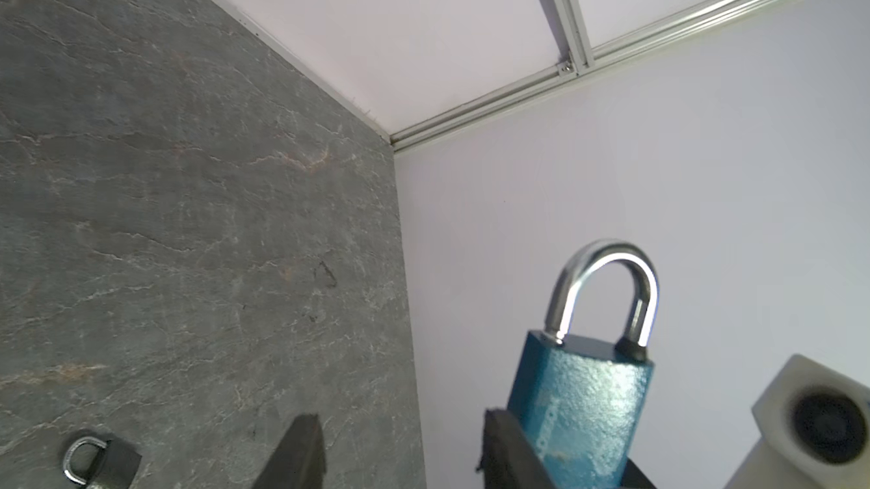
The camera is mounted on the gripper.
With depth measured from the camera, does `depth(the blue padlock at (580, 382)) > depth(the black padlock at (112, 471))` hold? no
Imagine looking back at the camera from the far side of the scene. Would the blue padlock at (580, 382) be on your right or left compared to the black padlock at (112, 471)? left
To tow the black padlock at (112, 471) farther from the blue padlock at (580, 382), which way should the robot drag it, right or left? left
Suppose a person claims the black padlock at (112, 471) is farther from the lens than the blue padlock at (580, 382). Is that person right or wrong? right
